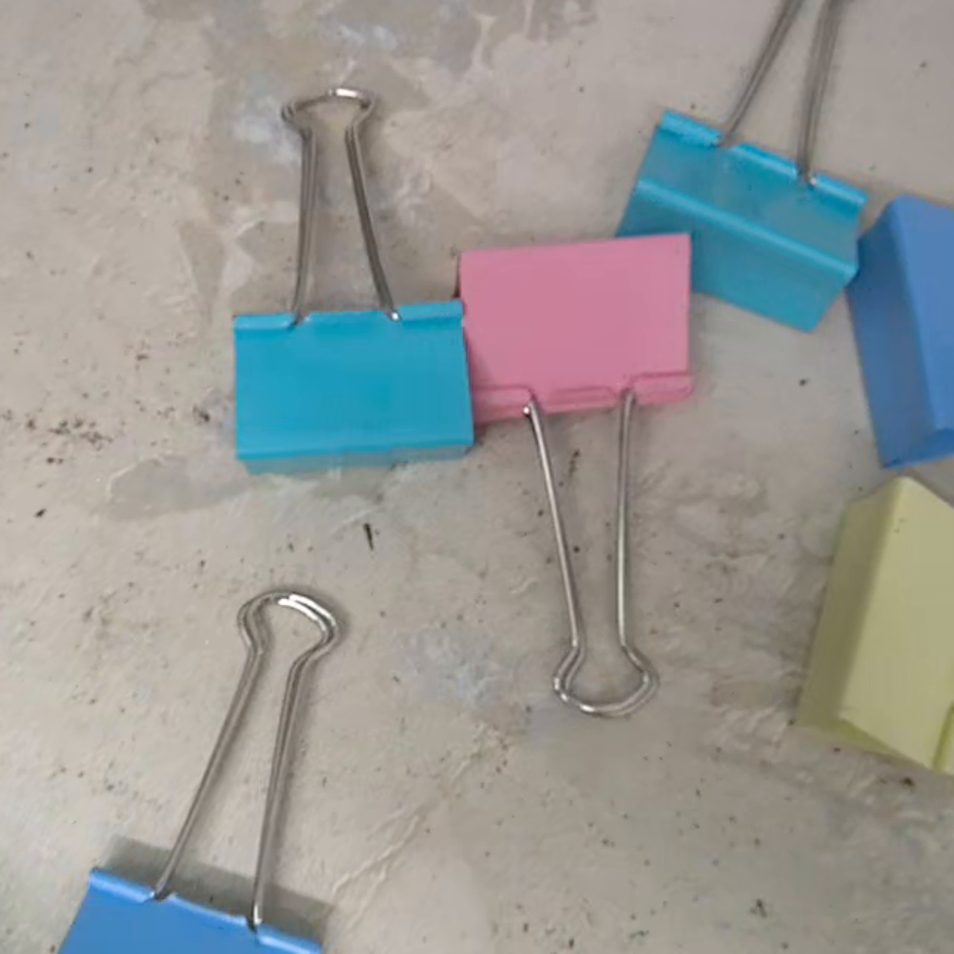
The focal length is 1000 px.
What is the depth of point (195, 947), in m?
0.204
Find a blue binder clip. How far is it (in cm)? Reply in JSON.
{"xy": [769, 219], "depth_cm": 22.6}
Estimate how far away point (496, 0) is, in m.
0.259
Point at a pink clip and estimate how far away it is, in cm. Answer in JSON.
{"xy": [573, 312], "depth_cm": 22.1}
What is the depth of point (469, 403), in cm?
21.4
